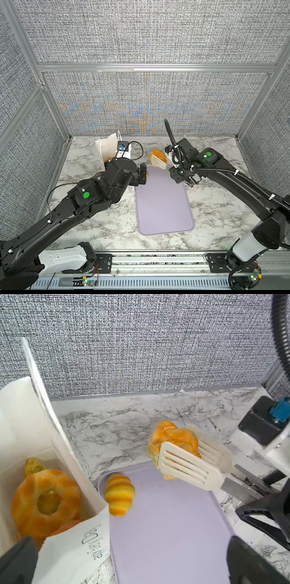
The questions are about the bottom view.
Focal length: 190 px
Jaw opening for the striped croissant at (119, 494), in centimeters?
6.3 cm.
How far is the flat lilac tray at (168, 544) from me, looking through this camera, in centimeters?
40.6 cm.
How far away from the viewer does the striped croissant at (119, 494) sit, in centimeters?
41.6 cm.
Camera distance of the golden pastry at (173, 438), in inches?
11.4 in.
